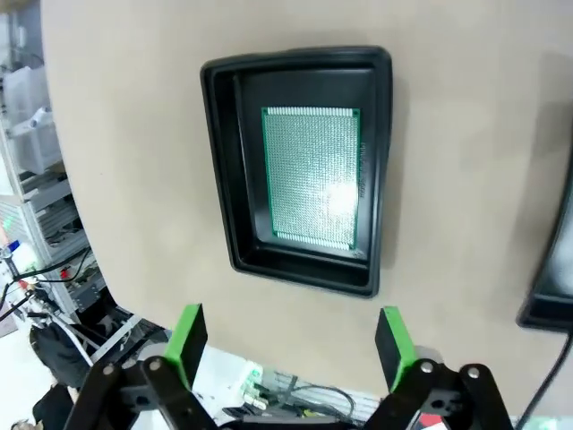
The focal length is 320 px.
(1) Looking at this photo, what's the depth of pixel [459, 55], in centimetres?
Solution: 16.7 cm
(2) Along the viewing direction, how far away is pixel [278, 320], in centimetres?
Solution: 35.9 cm
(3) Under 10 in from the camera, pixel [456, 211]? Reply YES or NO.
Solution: YES
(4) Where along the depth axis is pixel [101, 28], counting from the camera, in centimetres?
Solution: 27.2 cm
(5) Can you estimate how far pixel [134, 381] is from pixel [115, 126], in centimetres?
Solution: 33.2 cm
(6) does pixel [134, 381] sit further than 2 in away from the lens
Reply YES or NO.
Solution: YES
